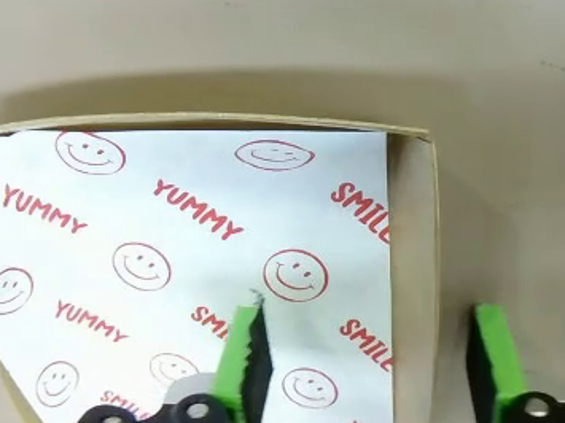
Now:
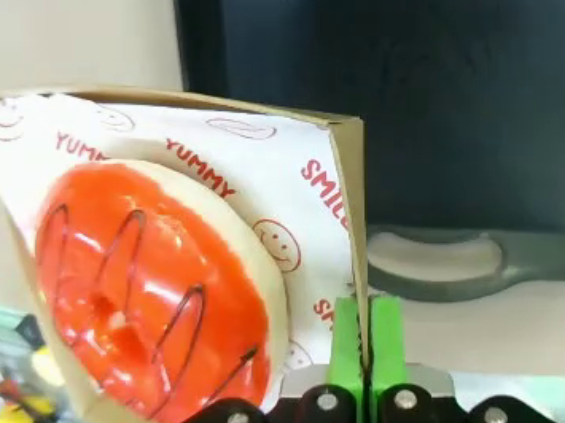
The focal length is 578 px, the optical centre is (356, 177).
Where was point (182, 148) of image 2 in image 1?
moved
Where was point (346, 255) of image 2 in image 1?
moved
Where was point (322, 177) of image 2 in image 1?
moved
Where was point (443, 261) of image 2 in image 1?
out of view
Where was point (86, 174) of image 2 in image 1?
moved
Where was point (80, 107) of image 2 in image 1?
moved
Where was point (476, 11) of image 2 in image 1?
out of view
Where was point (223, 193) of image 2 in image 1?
moved
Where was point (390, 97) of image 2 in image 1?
out of view
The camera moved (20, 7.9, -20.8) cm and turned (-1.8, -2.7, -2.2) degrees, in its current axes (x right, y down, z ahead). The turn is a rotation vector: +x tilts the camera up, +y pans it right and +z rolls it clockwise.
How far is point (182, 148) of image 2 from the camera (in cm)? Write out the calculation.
In image 1: it moved, so can't triangulate
Depth ≈ 14.1 cm
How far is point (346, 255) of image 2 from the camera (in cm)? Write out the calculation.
In image 1: it moved, so can't triangulate
Depth ≈ 14.5 cm
